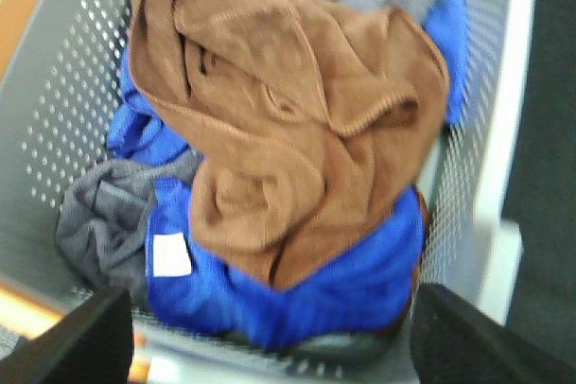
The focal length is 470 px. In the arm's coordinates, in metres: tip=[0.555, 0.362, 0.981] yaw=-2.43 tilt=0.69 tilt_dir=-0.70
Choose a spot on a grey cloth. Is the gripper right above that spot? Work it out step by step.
Grey cloth: pixel (108, 204)
Where the gripper would land: (301, 339)
Error right in the picture ≈ -0.138 m
Error up in the picture ≈ 0.091 m
Picture right, in the arm's axes = (cos(yaw), sin(yaw)) = (cos(-2.43), sin(-2.43)) = (-0.757, -0.653)
Picture up, in the arm's axes = (-sin(yaw), cos(yaw)) = (0.653, -0.757)
Move = error right × picture right + error up × picture up = -0.138 × (-0.757, -0.653) + 0.091 × (0.653, -0.757) = (0.164, 0.021) m
Target = tip + move = (0.555, 0.362) + (0.164, 0.021) = (0.719, 0.383) m
Length of the move = √(0.164² + 0.021²) = 0.165 m
Lined up (within 0.02 m)? 0.165 ≥ 0.02, so no
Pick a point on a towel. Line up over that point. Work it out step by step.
Towel: pixel (309, 100)
Where the gripper would land: (301, 339)
Error right in the picture ≈ 0.009 m
Error up in the picture ≈ 0.142 m
Picture right, in the arm's axes = (cos(yaw), sin(yaw)) = (cos(-2.43), sin(-2.43)) = (-0.757, -0.653)
Picture up, in the arm's axes = (-sin(yaw), cos(yaw)) = (0.653, -0.757)
Move = error right × picture right + error up × picture up = 0.009 × (-0.757, -0.653) + 0.142 × (0.653, -0.757) = (0.086, -0.113) m
Target = tip + move = (0.555, 0.362) + (0.086, -0.113) = (0.641, 0.249) m
Length of the move = √(0.086² + (-0.113)²) = 0.142 m
Lined up already (within 0.02 m)? 0.142 ≥ 0.02, so no
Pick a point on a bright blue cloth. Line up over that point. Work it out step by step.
Bright blue cloth: pixel (139, 136)
Where the gripper would land: (301, 339)
Error right in the picture ≈ -0.128 m
Error up in the picture ≈ 0.152 m
Picture right, in the arm's axes = (cos(yaw), sin(yaw)) = (cos(-2.43), sin(-2.43)) = (-0.757, -0.653)
Picture up, in the arm's axes = (-sin(yaw), cos(yaw)) = (0.653, -0.757)
Move = error right × picture right + error up × picture up = -0.128 × (-0.757, -0.653) + 0.152 × (0.653, -0.757) = (0.196, -0.031) m
Target = tip + move = (0.555, 0.362) + (0.196, -0.031) = (0.751, 0.331) m
Length of the move = √(0.196² + (-0.031)²) = 0.198 m
Lined up already (within 0.02 m)? 0.198 ≥ 0.02, so no
